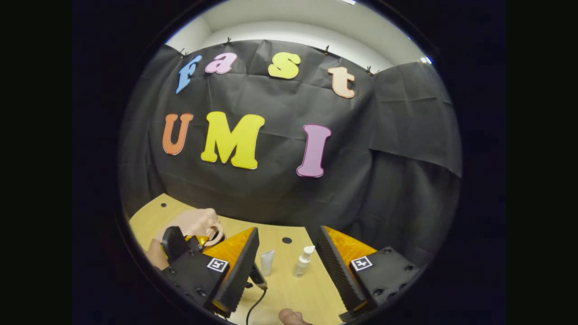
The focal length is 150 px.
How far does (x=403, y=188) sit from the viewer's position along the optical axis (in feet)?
2.227

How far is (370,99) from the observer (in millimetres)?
795

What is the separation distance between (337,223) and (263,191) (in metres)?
0.550

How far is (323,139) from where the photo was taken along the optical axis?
761 mm

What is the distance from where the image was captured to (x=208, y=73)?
63.6 centimetres

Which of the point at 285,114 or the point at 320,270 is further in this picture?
the point at 285,114

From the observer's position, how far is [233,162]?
75.5 centimetres

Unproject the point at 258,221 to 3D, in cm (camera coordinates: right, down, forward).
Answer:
(-17.6, 31.7, 86.1)

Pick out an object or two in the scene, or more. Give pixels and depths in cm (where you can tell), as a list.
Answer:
- tube (267, 261): 40.4 cm
- pump bottle (303, 261): 42.8 cm
- raised suitcase (194, 221)

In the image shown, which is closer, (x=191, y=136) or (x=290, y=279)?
(x=290, y=279)

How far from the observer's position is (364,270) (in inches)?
2.36

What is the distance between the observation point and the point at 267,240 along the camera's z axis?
709 millimetres

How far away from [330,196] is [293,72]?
34.83 inches

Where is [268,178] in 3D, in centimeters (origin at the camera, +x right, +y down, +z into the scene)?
(-10.0, 1.6, 77.0)

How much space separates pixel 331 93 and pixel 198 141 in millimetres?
847

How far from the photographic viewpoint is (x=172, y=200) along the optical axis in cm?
80.3

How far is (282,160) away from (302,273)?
0.610 meters
